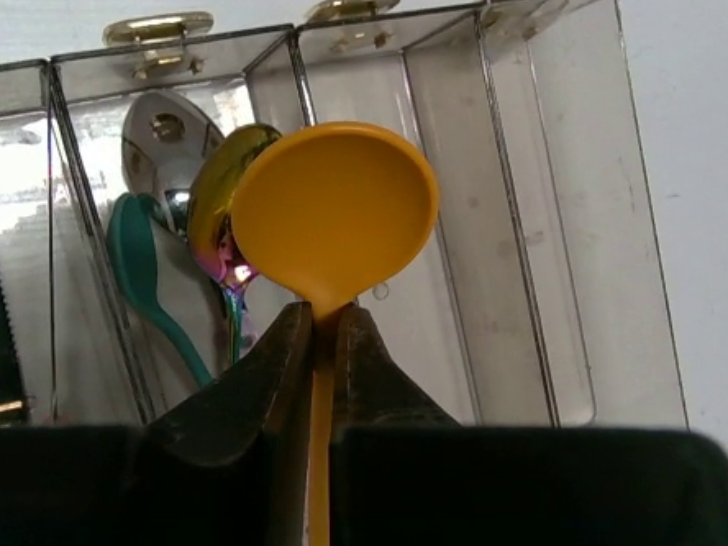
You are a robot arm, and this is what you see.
Prompt: Range to the point at (368, 20)? Measure in m. Tell me briefly.
Response: Looks like 0.235 metres.

Prompt: Range to the point at (71, 4)? Measure in m. Tell me briefly.
Response: Looks like 0.245 metres.

Prompt: Range to the point at (72, 305)? Measure in m. Tell me briefly.
Response: Looks like 0.250 metres.

Prompt: Range to the point at (246, 364)? Measure in m. Tell me briefly.
Response: Looks like 0.105 metres.

